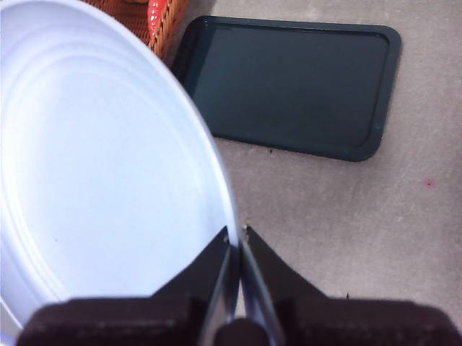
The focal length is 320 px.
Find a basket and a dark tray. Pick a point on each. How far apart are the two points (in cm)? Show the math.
Basket: pixel (131, 14), depth ≈ 47.9 cm
Dark tray: pixel (289, 86), depth ≈ 38.2 cm
Difference across the image ≈ 25.3 cm
Depth difference = 47.9 − 38.2 = 9.7 cm
Distance = √(difference across the image² + depth difference²) = √(25.3² + 9.7²) = 27.1 cm
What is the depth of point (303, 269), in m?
0.32
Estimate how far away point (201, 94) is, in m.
0.41
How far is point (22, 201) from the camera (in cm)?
19.5
